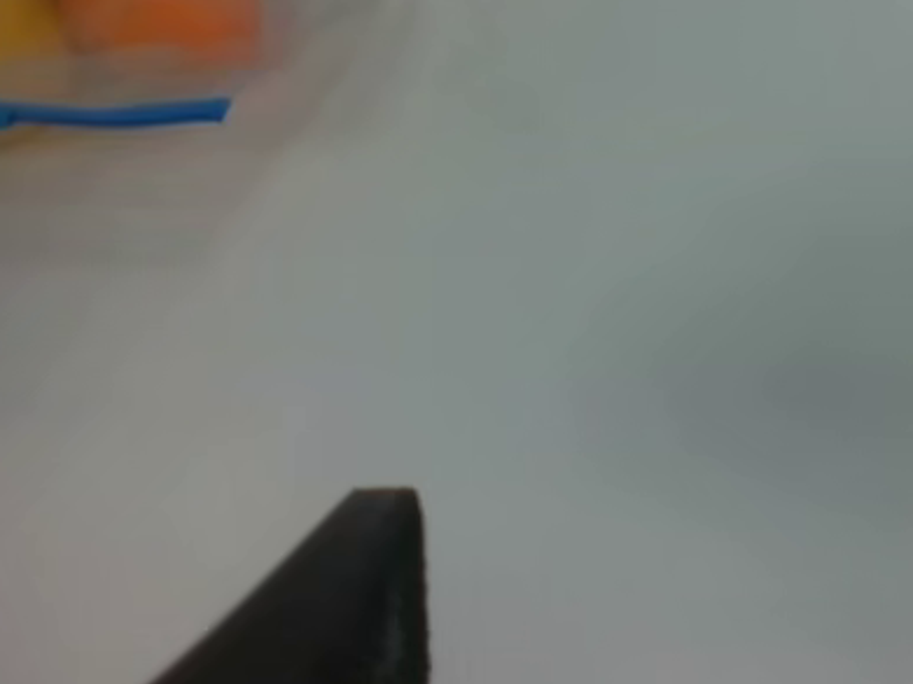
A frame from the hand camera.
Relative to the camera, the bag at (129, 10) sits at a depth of 20 inches.
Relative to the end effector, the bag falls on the left.
